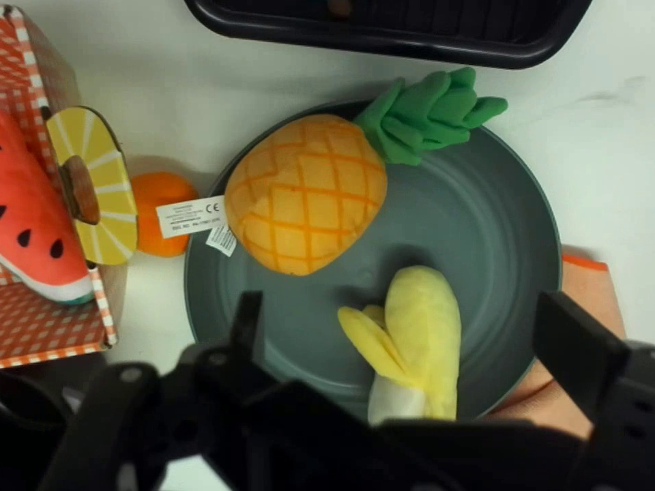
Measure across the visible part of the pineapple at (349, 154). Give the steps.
Actual size ≈ 14.2 cm
Opposite edges: (245, 247), (443, 71)
Apparent size = √((443 − 245)² + (247 − 71)²) = 265 px
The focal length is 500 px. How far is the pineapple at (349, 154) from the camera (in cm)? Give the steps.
Distance = focal length × actual size / apparent size = 500 × 14.2 / 265 = 26.8 cm
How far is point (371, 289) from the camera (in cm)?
36.6
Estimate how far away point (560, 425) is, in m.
0.373
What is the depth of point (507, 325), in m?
0.359
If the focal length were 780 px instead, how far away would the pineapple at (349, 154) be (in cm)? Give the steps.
Distance = focal length × actual size / apparent size = 780 × 14.2 / 265 = 41.8 cm
